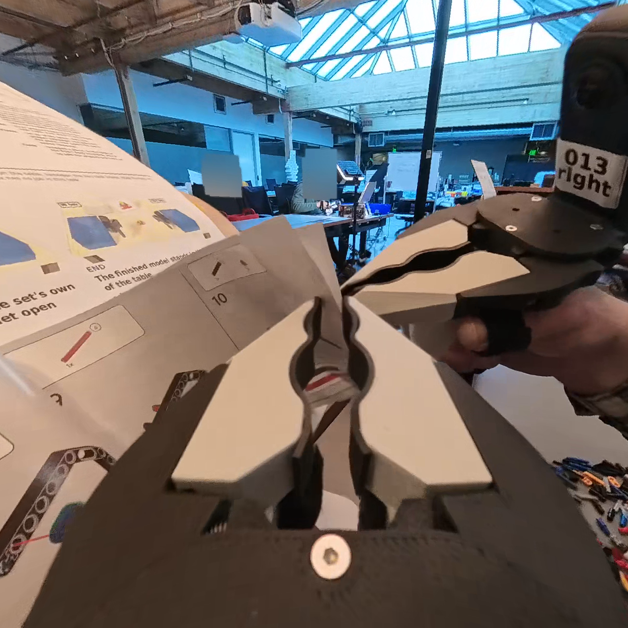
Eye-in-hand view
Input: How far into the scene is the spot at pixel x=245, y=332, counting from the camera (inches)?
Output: ~7.2 inches
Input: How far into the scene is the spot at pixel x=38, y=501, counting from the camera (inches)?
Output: ~4.2 inches
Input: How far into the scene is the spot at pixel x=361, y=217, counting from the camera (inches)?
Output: ~134.5 inches
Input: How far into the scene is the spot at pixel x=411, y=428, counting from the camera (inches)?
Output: ~2.8 inches
